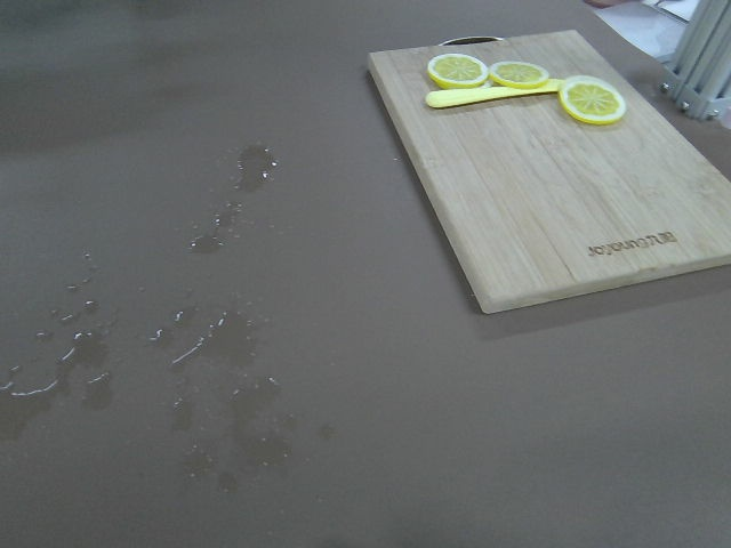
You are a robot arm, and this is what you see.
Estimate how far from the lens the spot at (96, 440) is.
299 mm

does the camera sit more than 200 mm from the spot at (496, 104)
yes

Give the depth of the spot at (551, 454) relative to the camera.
299 mm

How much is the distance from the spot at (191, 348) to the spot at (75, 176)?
211 mm

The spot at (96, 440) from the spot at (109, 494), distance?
34 mm

